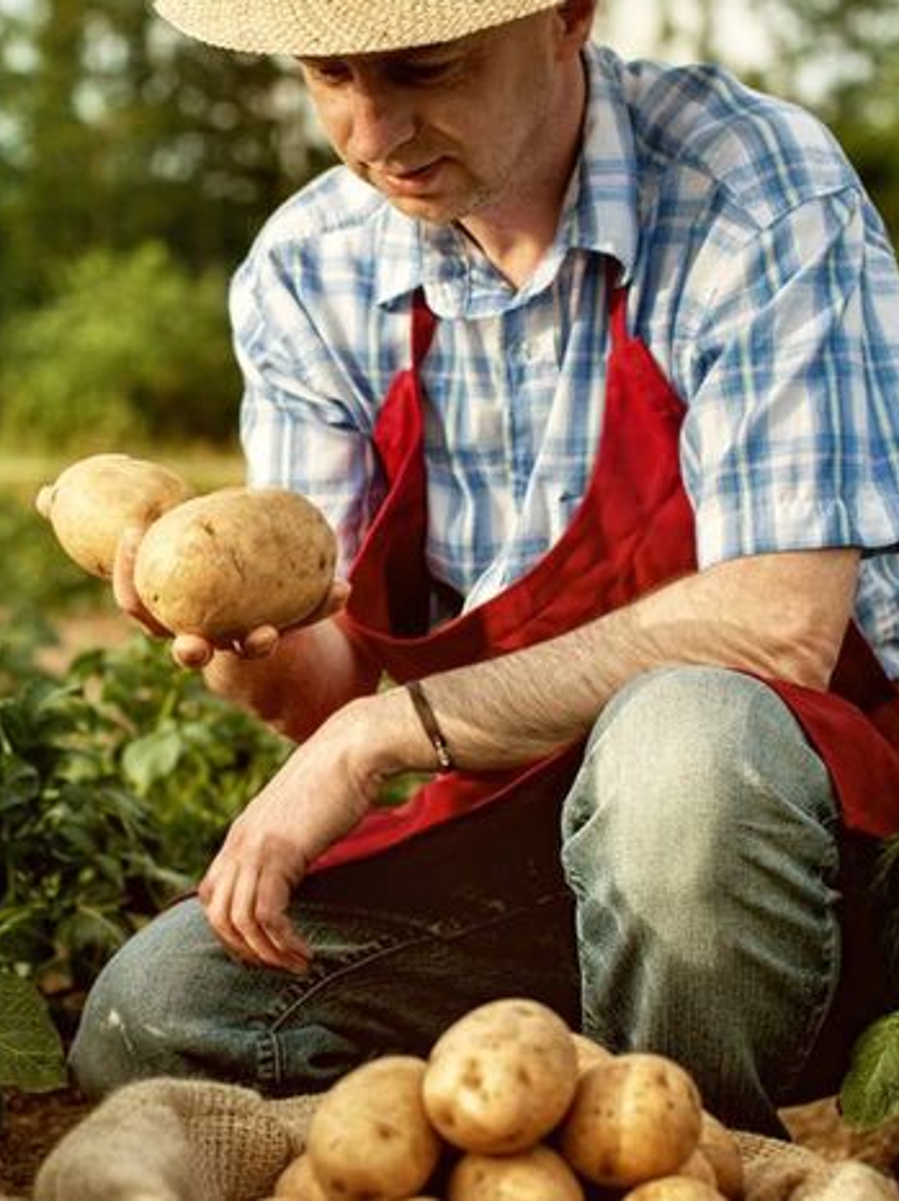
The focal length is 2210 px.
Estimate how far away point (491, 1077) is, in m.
2.072
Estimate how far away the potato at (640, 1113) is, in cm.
209.6
